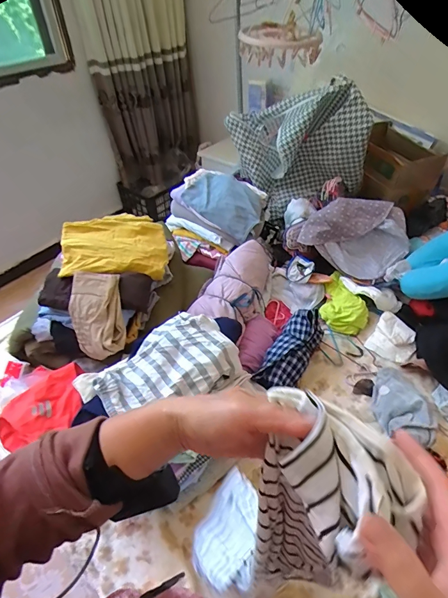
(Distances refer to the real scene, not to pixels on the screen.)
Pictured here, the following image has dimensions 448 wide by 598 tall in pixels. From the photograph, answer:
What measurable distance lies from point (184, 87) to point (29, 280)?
56.02 inches

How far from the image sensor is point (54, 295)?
2.964 ft

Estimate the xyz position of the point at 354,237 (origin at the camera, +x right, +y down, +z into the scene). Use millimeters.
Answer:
(446, -211, 1227)

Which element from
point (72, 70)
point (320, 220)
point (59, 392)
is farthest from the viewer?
point (72, 70)

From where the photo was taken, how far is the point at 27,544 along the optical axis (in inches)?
12.37

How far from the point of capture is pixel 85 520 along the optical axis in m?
0.30

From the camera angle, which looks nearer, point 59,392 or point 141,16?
point 59,392

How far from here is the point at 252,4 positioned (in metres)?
1.35

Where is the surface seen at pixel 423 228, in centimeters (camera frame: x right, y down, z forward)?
(74.7, -26.5, 134.3)

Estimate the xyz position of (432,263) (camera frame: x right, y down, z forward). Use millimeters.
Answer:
(646, -110, 1108)

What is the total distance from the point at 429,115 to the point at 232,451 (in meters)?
1.71

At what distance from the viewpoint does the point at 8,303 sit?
1.85 m

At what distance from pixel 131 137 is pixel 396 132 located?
1.39m

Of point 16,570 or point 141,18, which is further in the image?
point 141,18

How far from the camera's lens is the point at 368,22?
1.28 metres

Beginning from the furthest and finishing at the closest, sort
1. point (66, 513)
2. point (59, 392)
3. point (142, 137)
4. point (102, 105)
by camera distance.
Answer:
point (142, 137), point (102, 105), point (59, 392), point (66, 513)

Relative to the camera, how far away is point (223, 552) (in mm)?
585

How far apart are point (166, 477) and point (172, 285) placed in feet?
2.78

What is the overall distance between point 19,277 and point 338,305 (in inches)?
65.42

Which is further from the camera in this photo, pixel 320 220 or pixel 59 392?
pixel 320 220

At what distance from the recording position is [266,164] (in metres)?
1.41

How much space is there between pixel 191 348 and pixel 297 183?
3.042ft

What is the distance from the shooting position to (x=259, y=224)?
4.197 feet
